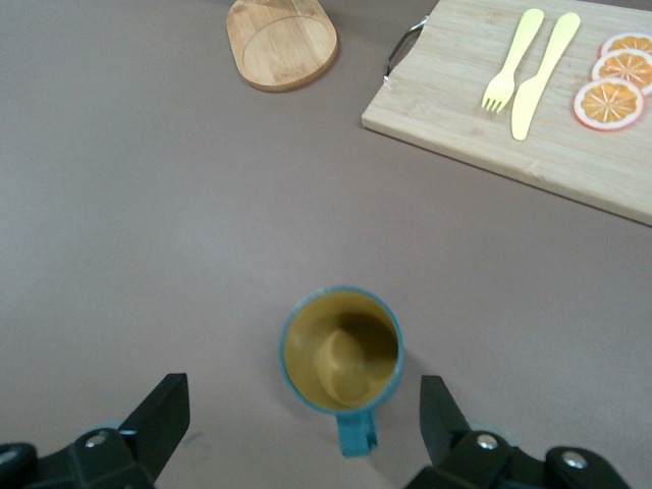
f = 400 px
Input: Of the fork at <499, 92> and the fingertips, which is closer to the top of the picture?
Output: the fork at <499, 92>
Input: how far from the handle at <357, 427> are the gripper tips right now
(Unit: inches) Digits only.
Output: 3.9
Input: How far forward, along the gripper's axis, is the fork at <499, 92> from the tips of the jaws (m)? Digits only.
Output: 0.261
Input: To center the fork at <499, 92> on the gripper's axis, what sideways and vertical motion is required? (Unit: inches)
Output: right by 7.3, up by 8.0
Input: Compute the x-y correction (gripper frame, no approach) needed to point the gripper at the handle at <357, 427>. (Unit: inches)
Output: right by 1.1, down by 2.2
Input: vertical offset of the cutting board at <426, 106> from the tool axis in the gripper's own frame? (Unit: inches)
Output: up by 7.6
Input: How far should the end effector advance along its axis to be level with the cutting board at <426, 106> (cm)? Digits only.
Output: 27.8
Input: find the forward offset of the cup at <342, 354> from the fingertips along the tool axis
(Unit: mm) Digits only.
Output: 182
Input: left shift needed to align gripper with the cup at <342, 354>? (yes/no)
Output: no
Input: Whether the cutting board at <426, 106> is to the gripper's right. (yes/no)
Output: yes
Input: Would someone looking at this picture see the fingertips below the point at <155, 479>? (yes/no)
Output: no
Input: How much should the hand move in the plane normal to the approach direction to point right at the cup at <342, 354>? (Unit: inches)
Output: right by 0.9, down by 1.8
